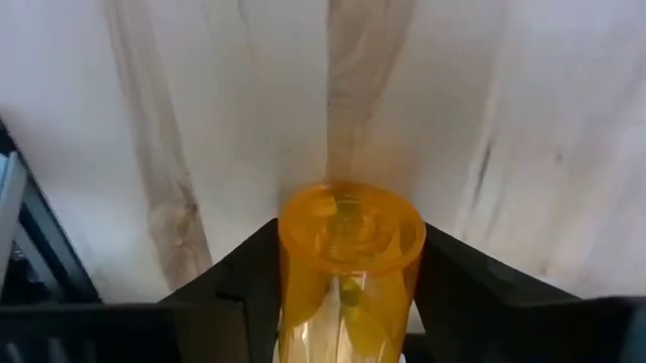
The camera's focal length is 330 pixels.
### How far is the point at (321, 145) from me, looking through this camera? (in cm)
9.6 cm

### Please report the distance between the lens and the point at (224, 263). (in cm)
7.2 cm

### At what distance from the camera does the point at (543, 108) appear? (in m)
0.087 m

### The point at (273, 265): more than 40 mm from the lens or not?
Yes

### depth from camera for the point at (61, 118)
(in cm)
9.6 cm

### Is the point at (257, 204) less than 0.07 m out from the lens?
No

